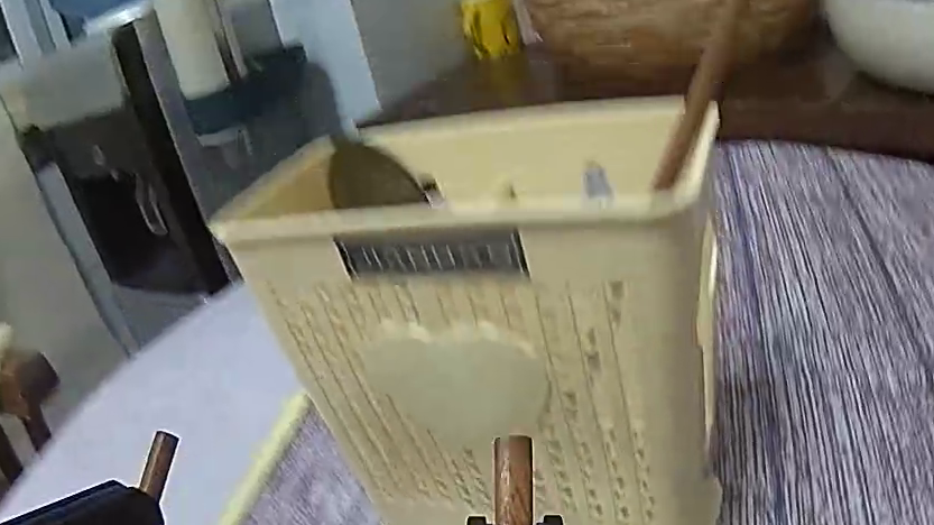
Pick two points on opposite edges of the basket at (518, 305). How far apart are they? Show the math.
Actual size: about 13.8 cm
Edges: (464, 118), (467, 518)
Size in the image = sqrt((467 - 464)^2 + (518 - 118)^2) = 400 px
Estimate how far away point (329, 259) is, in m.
0.183
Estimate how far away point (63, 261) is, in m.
0.990
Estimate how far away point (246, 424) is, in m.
0.376
